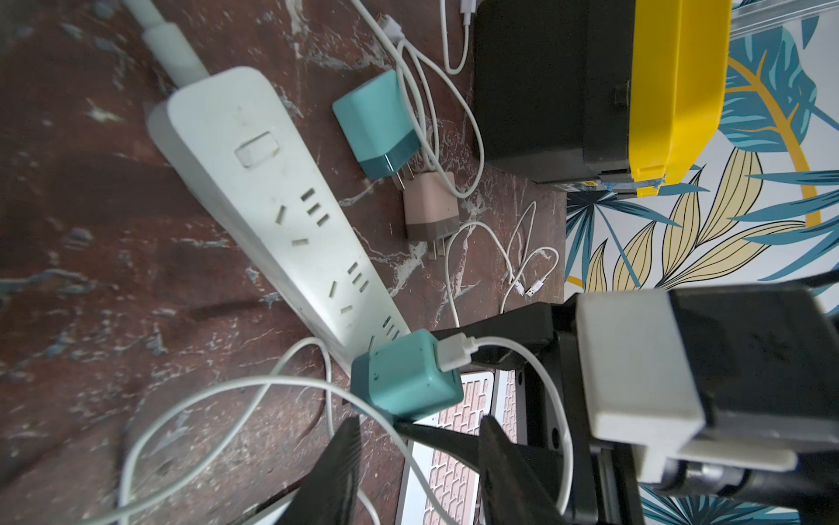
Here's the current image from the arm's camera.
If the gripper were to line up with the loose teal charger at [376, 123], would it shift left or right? Left
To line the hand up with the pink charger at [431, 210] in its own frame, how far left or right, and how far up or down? 0.9 cm right / 2.5 cm up
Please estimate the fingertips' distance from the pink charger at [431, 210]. 13.9 cm
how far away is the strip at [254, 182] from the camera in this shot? 11.3 cm
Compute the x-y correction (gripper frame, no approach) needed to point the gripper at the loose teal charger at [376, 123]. 2.3 cm left / 7.9 cm up
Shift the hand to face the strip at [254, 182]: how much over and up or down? 6.3 cm left / 6.2 cm up
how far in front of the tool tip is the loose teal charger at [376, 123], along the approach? 11.3 cm
